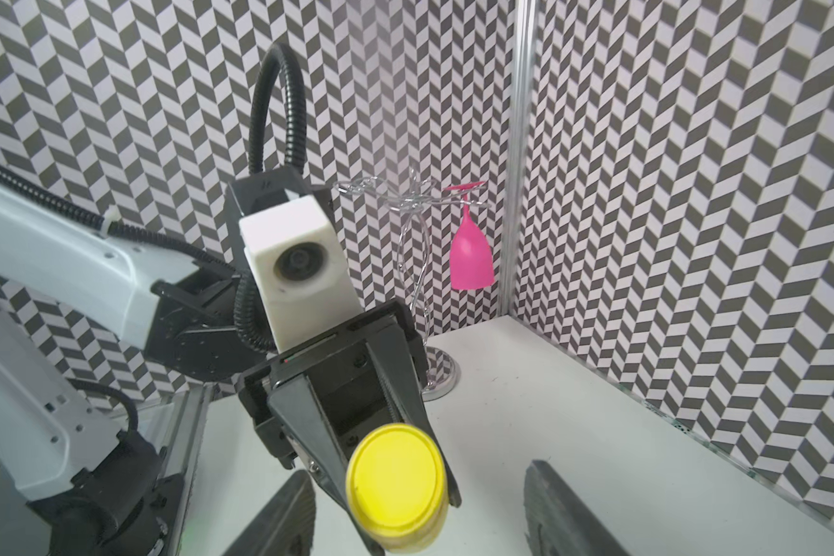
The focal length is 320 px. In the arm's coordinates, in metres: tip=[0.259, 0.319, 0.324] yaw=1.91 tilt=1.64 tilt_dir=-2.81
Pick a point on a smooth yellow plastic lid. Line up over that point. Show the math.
Smooth yellow plastic lid: pixel (394, 487)
Going straight down, the gripper lands at: (414, 512)
Gap right in the image ≈ -0.007 m
Gap up in the image ≈ 0.005 m
Image right, in the arm's axes = (cos(yaw), sin(yaw)) = (cos(1.91), sin(1.91)) = (-0.333, 0.943)
Image up, in the arm's axes = (-sin(yaw), cos(yaw)) = (-0.943, -0.333)
Move = gap right × image right + gap up × image up = -0.007 × (-0.333, 0.943) + 0.005 × (-0.943, -0.333) = (-0.002, -0.008) m
New position = tip + move = (0.259, 0.319) + (-0.002, -0.008) = (0.257, 0.311) m
Length of the move = √((-0.002)² + (-0.008)²) = 0.008 m
Lined up already (within 0.02 m)? 0.008 < 0.02, so yes
